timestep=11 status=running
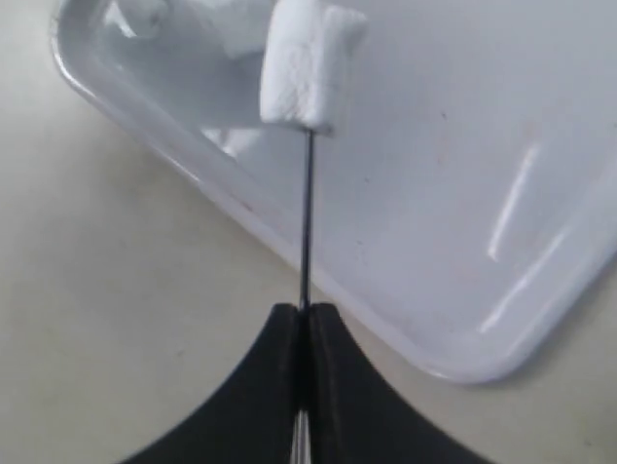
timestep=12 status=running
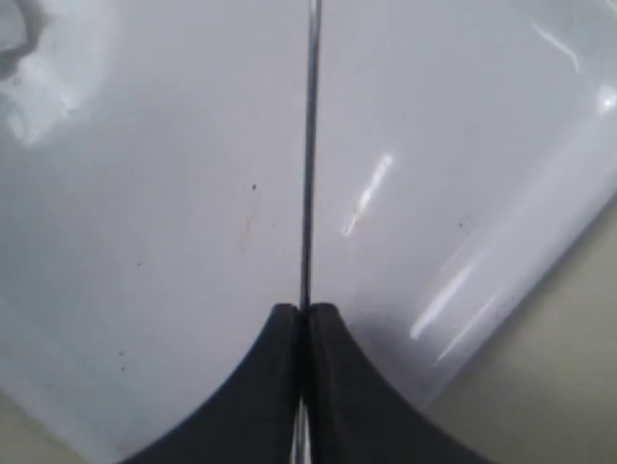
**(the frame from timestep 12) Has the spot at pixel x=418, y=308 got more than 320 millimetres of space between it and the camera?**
no

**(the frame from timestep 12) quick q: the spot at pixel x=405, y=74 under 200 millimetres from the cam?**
yes

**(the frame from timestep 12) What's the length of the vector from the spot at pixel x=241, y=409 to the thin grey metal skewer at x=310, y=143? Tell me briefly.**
Estimated: 87 millimetres.

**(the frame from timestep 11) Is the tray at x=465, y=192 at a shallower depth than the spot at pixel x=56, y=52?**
yes

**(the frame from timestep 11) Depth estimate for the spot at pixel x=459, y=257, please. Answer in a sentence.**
It's roughly 200 millimetres from the lens.

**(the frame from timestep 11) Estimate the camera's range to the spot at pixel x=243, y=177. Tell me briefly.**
Approximately 220 millimetres.

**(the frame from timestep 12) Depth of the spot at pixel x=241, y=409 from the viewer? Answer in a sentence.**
It's about 73 millimetres away.

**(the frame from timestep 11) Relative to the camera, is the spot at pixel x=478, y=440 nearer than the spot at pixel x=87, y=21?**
yes

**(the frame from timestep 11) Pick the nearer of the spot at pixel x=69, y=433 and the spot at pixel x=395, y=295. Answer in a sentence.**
I'd say the spot at pixel x=395, y=295.

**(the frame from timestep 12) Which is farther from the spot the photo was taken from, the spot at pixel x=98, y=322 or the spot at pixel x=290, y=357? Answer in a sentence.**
The spot at pixel x=98, y=322 is more distant.

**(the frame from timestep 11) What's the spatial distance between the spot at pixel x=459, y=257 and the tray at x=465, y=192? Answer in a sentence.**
That's roughly 27 millimetres.

